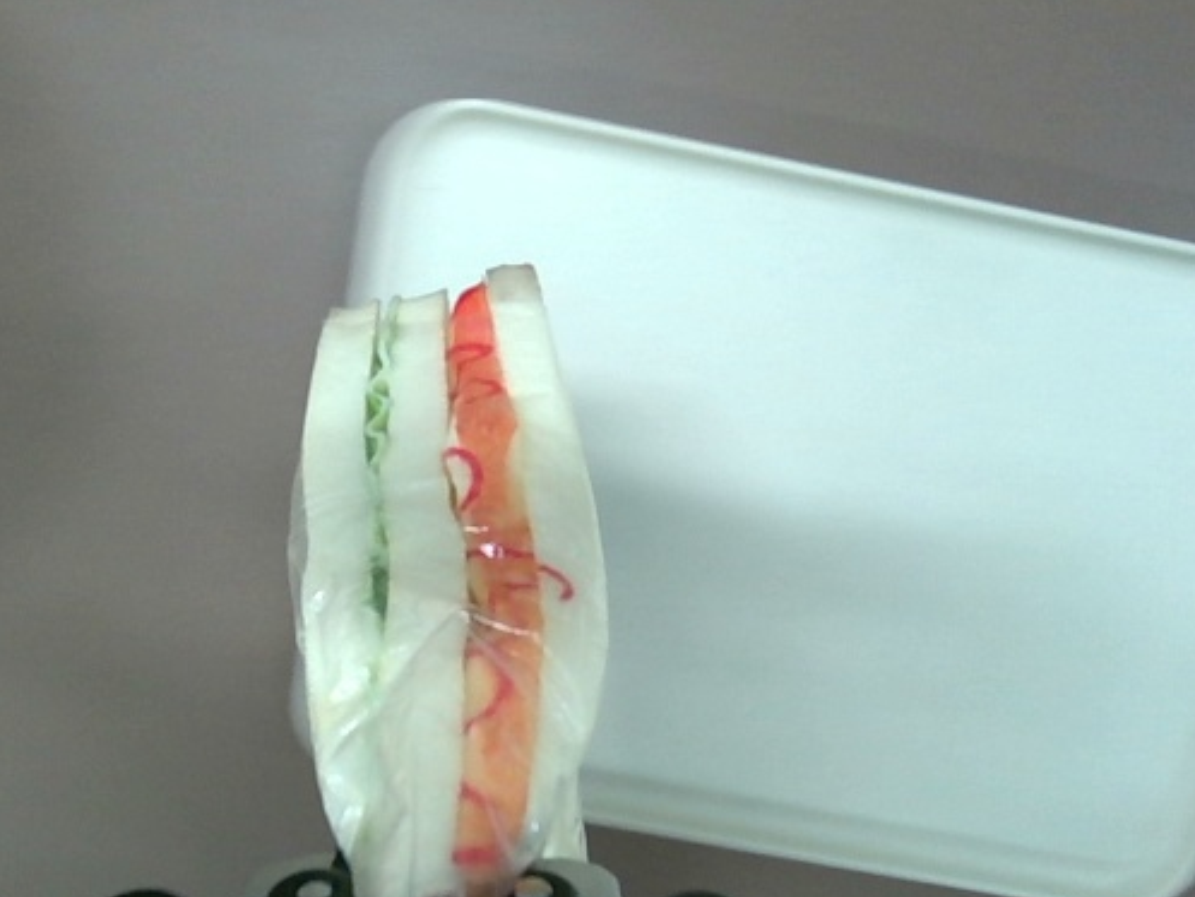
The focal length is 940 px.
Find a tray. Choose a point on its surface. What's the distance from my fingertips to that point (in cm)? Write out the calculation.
Where the fingertips would meet: at (451, 816), depth ~ 16.3 cm
Tray: at (938, 455), depth ~ 35.6 cm
Ahead = object depth - fingertip depth = 35.6 - 16.3 = 19.3 cm
Right of the fingertips ~ 17.2 cm
Down from the fingertips ~ -7.6 cm
Straight-line distance = sqrt(ahead**2 + right**2 + down**2) = sqrt(19.3**2 + 17.2**2 + (-7.6)**2) = 26.9 cm
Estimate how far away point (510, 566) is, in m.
0.135
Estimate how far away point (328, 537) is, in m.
0.140
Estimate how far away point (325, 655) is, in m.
0.132
